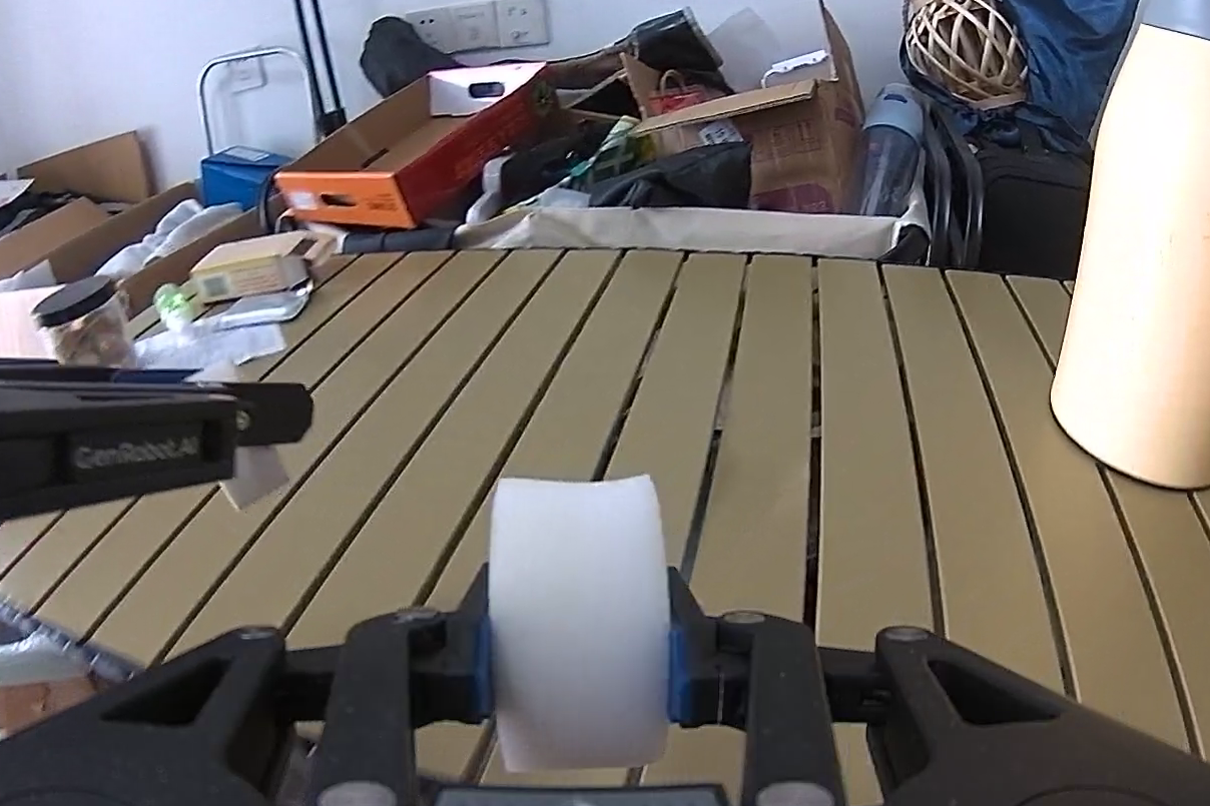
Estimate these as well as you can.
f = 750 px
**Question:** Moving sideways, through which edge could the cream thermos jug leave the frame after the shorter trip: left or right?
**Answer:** right

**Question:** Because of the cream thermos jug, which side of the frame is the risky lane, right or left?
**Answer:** right

